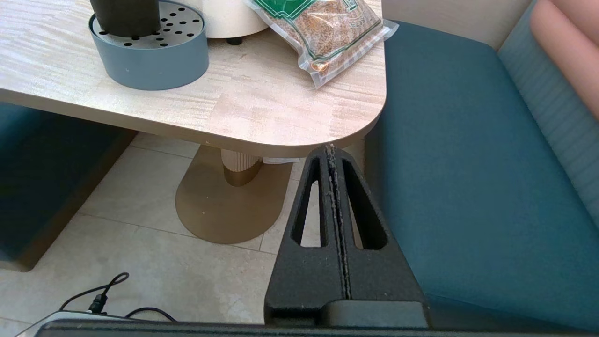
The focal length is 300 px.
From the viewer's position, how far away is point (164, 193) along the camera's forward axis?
1085mm

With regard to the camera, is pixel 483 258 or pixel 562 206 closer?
pixel 483 258

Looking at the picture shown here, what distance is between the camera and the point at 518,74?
1140 mm

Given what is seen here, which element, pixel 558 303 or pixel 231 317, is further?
pixel 231 317

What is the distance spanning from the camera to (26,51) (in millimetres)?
356

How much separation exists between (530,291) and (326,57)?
0.615 meters

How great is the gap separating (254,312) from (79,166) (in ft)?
2.293

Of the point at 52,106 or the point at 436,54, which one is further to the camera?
the point at 436,54

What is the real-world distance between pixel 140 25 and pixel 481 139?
2.912 feet

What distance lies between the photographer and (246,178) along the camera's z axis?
3.739 ft

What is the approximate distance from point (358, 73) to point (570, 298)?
24.90 inches

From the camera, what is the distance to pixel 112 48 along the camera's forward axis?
0.309 metres

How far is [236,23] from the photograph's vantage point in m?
0.396

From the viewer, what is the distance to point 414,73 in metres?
1.044

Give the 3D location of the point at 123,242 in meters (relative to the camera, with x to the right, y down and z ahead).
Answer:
(-0.561, 0.231, 0.955)

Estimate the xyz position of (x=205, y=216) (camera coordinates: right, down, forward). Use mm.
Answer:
(-328, 163, 1049)

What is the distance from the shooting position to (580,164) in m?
0.838

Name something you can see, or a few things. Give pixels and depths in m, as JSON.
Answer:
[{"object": "cup", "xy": [123, 16], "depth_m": 0.303}, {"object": "tray", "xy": [149, 56], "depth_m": 0.313}]
